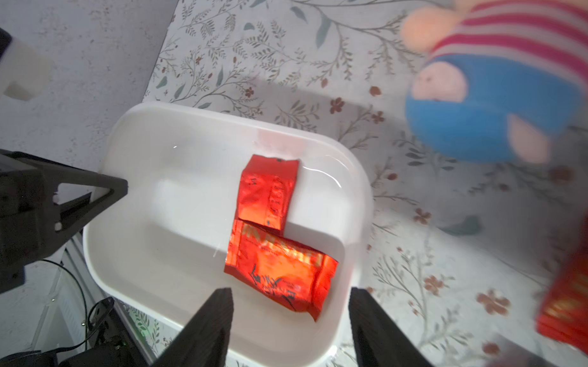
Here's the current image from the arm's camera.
- distance from point column 513, row 211 to point column 88, row 335? I need it in centimeters. Tell me briefly.
- The straight-line distance between point column 513, row 211 and point column 88, row 335 is 59.9 centimeters.
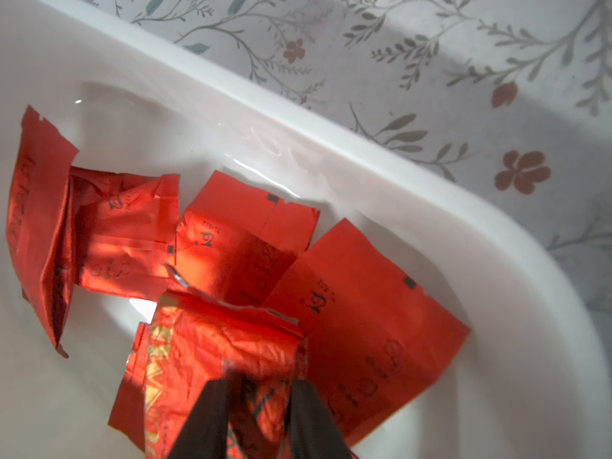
- distance from point column 224, row 39 to point column 447, row 43? I need it in centimeters. Tell me briefly.
- The straight-line distance between point column 224, row 39 and point column 447, row 43 is 14.1 centimeters.
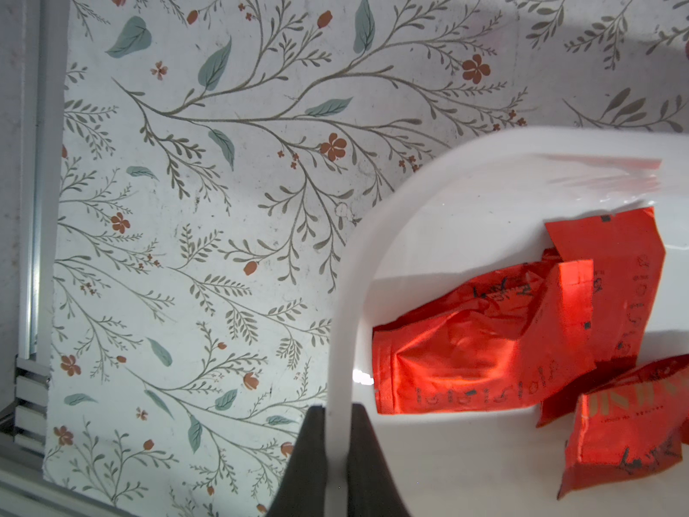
- distance from point column 432, row 146 to point column 80, row 290? I need it in centimeters. Tell me briefly.
- The straight-line distance between point column 432, row 146 and point column 80, row 290 is 28.2 centimeters.
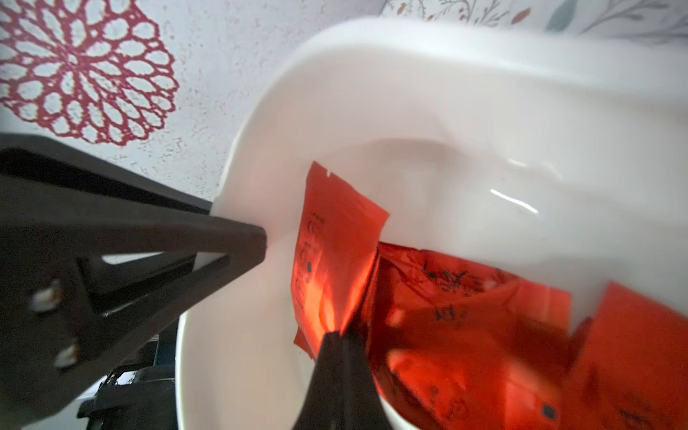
- distance from point column 622, row 28 to point column 319, row 373? I need it in centimeters. Tell me briefly.
- The straight-line distance between point column 622, row 28 and point column 319, row 373 is 18.5 centimeters.
